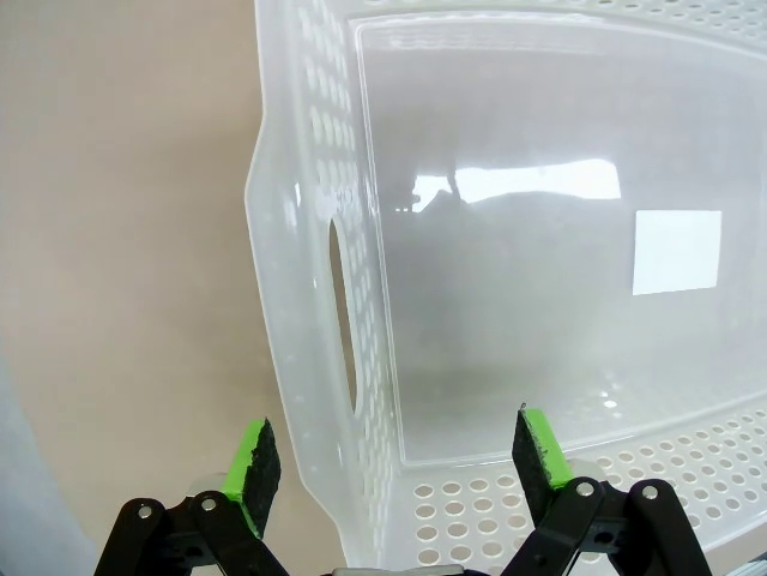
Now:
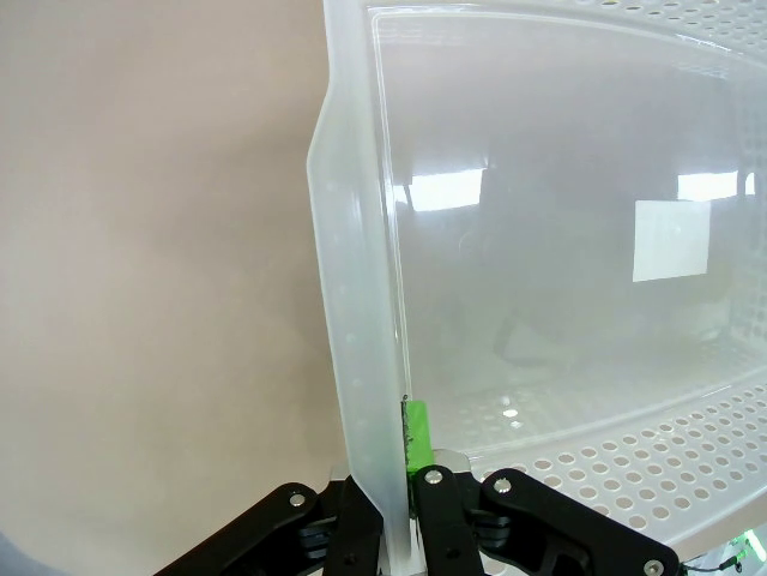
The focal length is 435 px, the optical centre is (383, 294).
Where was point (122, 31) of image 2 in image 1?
[581, 27]
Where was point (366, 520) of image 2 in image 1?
on the gripper
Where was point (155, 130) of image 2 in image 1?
[632, 161]
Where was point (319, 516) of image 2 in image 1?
on the gripper
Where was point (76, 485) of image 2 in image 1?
out of view
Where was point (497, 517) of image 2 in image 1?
on the gripper
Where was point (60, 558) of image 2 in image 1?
out of view
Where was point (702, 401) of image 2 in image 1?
out of view
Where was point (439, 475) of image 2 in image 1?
on the gripper
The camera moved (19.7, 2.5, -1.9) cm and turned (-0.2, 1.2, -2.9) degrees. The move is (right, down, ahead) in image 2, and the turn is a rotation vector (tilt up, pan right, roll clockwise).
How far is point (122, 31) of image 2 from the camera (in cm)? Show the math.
In image 1: (581, 27)
Lens distortion: too large to triangulate
Depth ≈ 14.9 cm
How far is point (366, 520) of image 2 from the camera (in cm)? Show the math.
In image 1: it moves with the camera, so can't triangulate
Depth ≈ 8.8 cm
